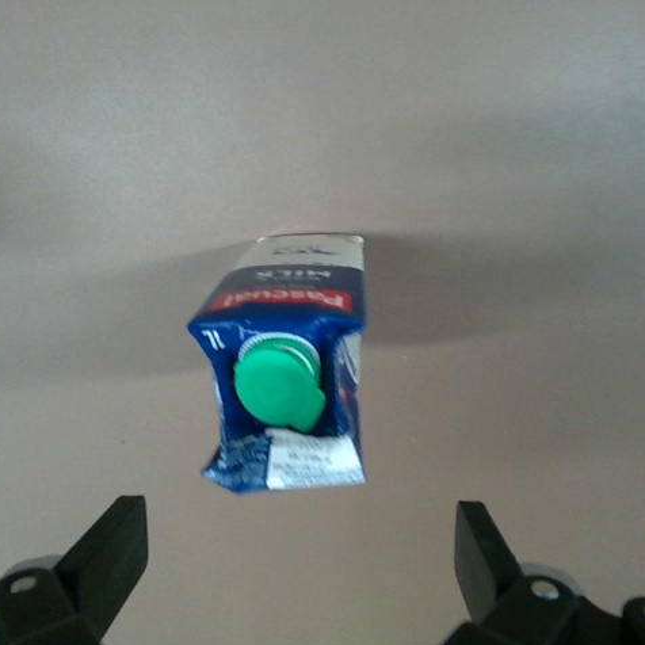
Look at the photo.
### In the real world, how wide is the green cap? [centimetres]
Around 3.1 centimeters.

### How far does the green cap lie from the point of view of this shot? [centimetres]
Around 19.1 centimeters.

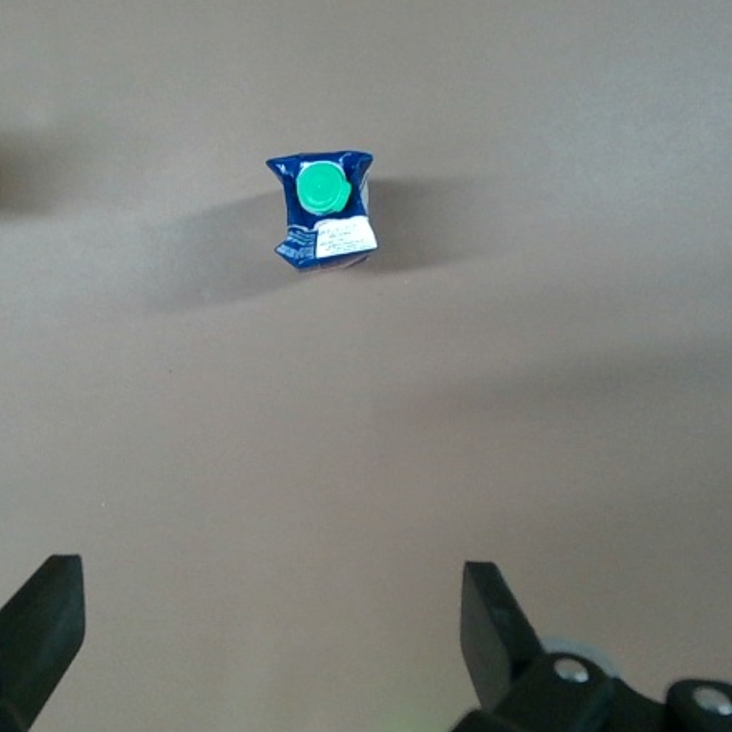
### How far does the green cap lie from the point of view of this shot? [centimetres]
Around 40.2 centimeters.

